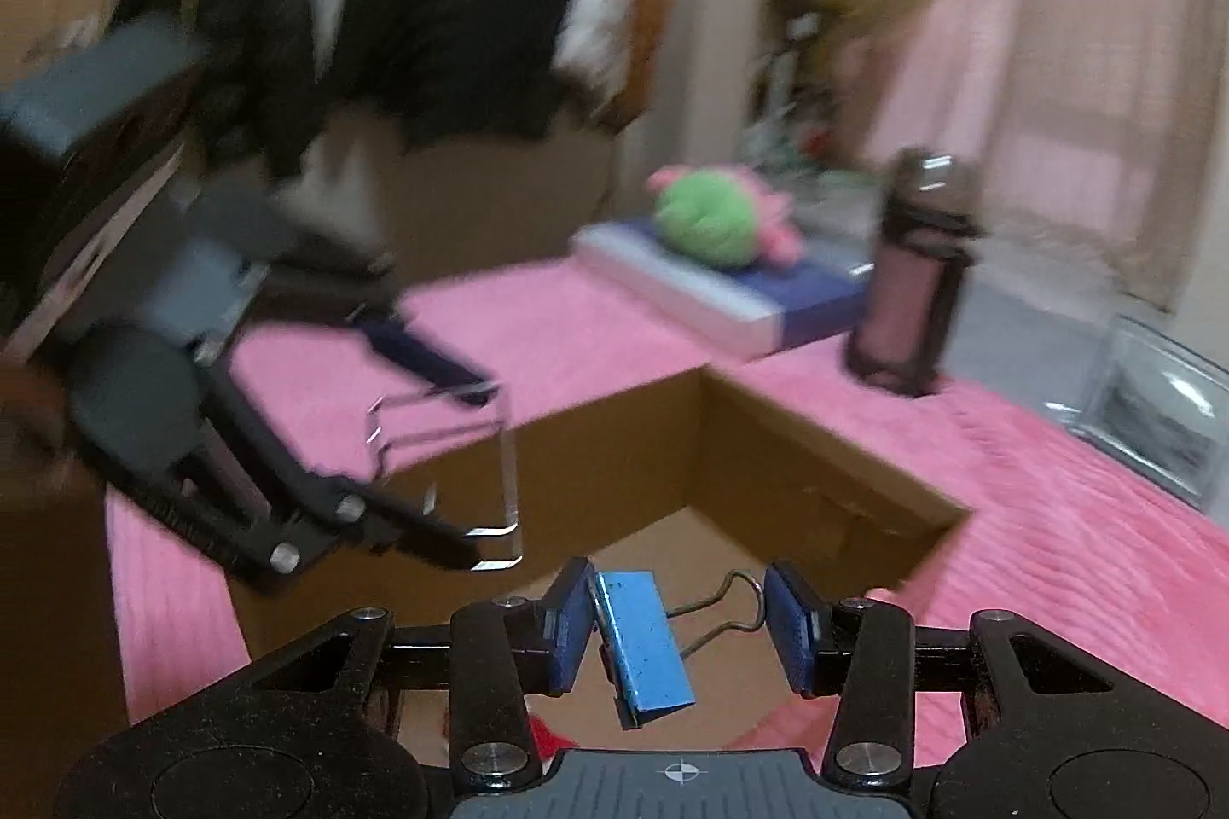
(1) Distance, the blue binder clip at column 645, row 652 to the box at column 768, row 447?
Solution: 29 centimeters
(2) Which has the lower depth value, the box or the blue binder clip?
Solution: The blue binder clip
